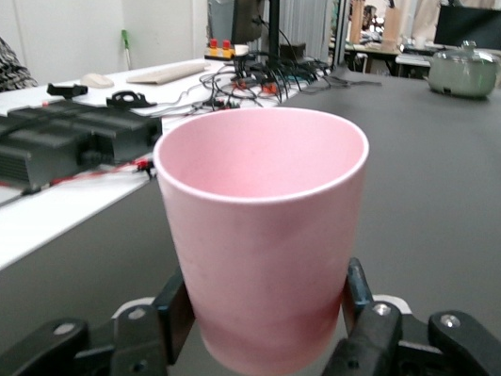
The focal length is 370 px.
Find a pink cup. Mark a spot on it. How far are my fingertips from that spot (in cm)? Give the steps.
Where the fingertips would meet: at (271, 291), depth: about 16.4 cm
Pink cup: at (260, 185), depth: about 14.9 cm
Forward = object depth - fingertip depth = 14.9 - 16.4 = -1.5 cm
Right of the fingertips: about -0.3 cm
Down from the fingertips: about -4.9 cm
Straight-line distance = sqrt(forward^2 + right^2 + down^2) = sqrt((-1.5)^2 + (-0.3)^2 + (-4.9)^2) = 5.1 cm
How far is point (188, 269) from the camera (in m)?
0.110
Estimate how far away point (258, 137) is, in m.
0.145
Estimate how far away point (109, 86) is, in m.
1.134
